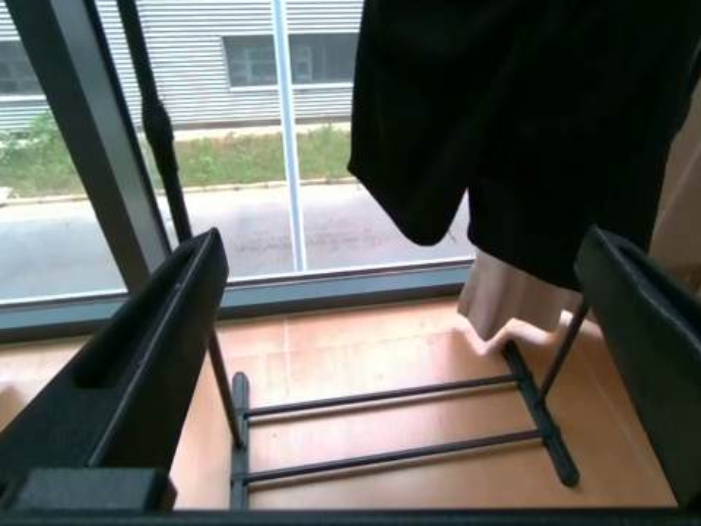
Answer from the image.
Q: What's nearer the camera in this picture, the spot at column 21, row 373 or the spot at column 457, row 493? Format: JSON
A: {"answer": "spot at column 457, row 493"}
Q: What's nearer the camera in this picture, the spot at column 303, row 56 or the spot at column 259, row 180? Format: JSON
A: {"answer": "spot at column 303, row 56"}
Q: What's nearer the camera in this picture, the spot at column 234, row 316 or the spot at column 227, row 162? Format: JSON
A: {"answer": "spot at column 227, row 162"}
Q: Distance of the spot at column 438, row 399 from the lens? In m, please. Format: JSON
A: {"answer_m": 1.28}
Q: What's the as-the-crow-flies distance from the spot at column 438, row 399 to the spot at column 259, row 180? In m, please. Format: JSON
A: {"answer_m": 0.76}
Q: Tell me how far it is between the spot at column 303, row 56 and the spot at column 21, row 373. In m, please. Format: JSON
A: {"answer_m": 1.17}
